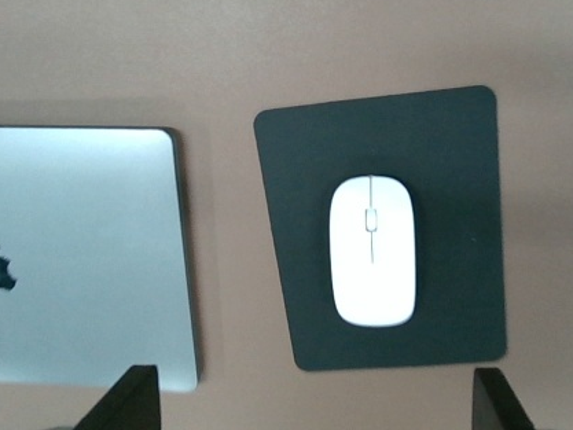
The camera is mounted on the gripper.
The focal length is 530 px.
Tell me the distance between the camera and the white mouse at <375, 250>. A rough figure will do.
~14 inches
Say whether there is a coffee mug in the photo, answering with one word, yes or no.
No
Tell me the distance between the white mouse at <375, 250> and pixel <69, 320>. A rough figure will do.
~10 inches
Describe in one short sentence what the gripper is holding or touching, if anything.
The gripper isn't holding anything.
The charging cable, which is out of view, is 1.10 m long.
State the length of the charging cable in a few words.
1.10 m
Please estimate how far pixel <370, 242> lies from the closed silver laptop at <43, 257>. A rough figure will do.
~10 inches
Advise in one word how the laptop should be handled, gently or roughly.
Gently
